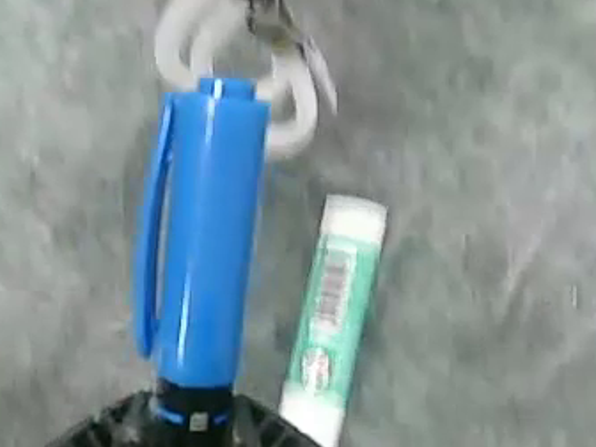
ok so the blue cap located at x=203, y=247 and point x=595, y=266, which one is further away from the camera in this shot point x=595, y=266
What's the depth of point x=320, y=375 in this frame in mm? 243
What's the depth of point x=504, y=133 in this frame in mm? 270
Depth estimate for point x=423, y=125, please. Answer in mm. 269
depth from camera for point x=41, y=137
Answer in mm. 264
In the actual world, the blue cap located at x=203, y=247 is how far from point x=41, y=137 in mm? 172
